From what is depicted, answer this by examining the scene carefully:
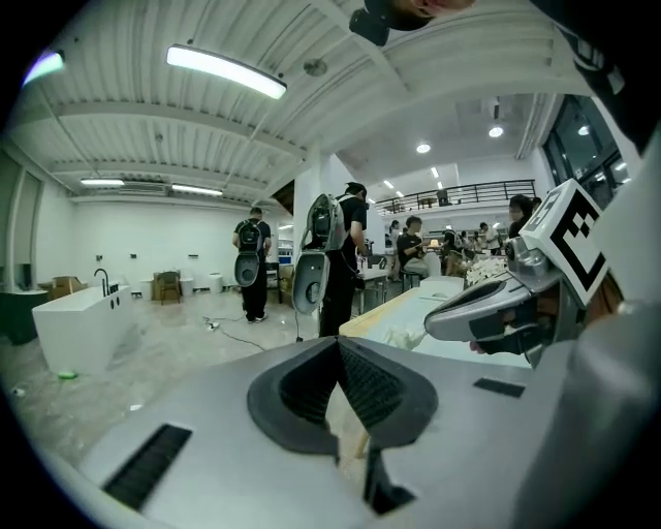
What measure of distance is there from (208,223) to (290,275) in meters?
3.198

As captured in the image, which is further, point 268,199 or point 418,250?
point 268,199

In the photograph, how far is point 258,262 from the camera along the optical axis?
197.6cm

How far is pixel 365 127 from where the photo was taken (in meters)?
1.628

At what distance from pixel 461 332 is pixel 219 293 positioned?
4.691m

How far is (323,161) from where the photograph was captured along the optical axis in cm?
218.1

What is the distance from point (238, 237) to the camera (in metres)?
1.888

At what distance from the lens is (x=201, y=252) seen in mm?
3660

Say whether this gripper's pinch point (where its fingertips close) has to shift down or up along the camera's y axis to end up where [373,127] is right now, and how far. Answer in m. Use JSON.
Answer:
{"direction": "up", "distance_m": 1.787}

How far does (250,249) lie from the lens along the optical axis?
194.7 centimetres

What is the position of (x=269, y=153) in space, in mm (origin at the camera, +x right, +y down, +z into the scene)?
(-1214, -2008, 2426)

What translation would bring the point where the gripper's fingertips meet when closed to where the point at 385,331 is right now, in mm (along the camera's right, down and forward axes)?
(131, 136, 282)

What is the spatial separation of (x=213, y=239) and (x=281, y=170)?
9.472 ft

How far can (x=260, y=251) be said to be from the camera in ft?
6.690

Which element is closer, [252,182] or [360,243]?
[360,243]

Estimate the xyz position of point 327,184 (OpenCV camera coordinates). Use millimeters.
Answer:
(-101, -1180, 2236)

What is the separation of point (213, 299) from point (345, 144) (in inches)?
161.28

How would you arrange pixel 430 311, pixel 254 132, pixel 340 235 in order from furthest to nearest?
pixel 254 132 → pixel 340 235 → pixel 430 311

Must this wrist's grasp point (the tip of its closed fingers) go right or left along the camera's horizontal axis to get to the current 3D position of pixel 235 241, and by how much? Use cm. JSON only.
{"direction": "left", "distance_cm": 134.4}

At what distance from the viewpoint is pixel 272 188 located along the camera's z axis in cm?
338.7

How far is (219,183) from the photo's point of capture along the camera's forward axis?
2.890m

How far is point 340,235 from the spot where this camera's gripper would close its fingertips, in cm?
99.6

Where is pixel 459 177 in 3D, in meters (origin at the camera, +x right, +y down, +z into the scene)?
(5.414, -3.674, 5.211)

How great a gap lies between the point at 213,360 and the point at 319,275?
1299 millimetres

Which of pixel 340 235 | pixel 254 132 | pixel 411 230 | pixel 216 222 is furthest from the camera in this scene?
pixel 216 222

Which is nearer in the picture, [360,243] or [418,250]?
[360,243]

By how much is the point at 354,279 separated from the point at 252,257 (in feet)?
4.886
